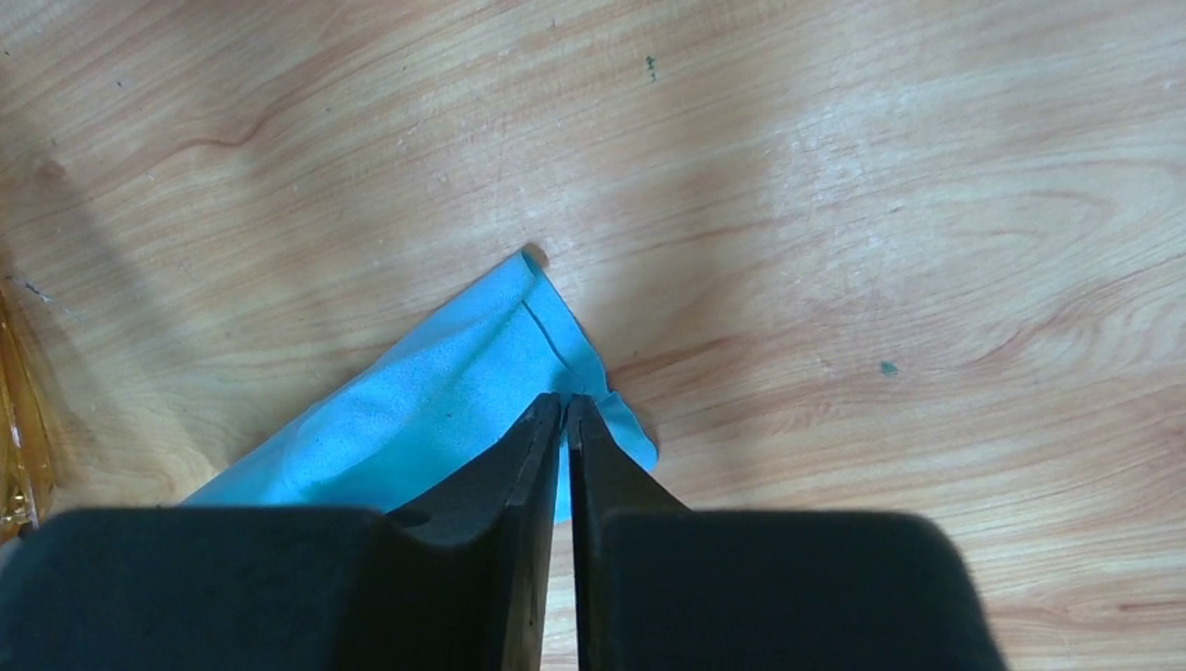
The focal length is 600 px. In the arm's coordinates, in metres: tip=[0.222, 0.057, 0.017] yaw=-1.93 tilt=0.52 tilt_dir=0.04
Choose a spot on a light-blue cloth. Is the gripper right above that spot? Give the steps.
Light-blue cloth: at (381, 441)
Going straight down, the gripper lands at: (568, 402)
Offset right in the image: about -0.043 m
Offset up in the image: about -0.007 m
Image right, in the arm's axes = (cos(yaw), sin(yaw)) = (cos(-1.93), sin(-1.93)) = (-0.352, -0.936)
Image up, in the arm's axes = (-sin(yaw), cos(yaw)) = (0.936, -0.352)
Move = offset right * image right + offset up * image up = -0.043 * (-0.352, -0.936) + (-0.007) * (0.936, -0.352) = (0.009, 0.043) m
Goal = tip + move = (0.222, 0.057) + (0.009, 0.043) = (0.231, 0.100) m
Distance to move = sqrt(0.009^2 + 0.043^2) = 0.044 m
Lined up (within 0.02 m)? 0.044 >= 0.02, so no
